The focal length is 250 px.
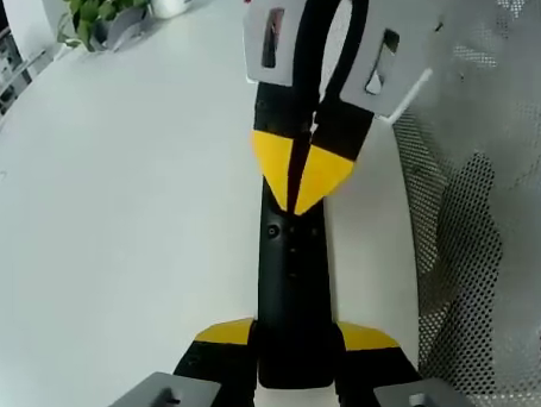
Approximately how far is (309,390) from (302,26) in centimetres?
16.7

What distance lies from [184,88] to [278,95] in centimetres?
20.4

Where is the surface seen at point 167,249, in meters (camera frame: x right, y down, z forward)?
(-0.069, 0.030, 0.154)

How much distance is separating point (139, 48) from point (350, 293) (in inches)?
20.50

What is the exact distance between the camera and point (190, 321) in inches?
5.07

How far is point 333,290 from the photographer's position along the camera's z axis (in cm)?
13.1

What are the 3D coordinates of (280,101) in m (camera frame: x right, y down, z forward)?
(0.003, -0.042, 0.098)

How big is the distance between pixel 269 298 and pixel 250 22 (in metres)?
0.128

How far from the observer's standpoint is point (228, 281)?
14.0 centimetres

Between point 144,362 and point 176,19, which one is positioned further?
point 176,19

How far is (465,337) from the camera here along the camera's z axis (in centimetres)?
9.8

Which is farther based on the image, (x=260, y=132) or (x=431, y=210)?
(x=431, y=210)

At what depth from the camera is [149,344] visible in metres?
0.122

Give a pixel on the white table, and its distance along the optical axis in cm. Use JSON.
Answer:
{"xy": [119, 200], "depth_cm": 17.9}

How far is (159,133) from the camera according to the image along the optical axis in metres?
0.214

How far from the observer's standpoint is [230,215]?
0.532ft

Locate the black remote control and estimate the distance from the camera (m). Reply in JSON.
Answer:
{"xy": [293, 283], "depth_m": 0.122}

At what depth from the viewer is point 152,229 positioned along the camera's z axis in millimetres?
162

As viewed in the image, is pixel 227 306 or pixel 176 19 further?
pixel 176 19
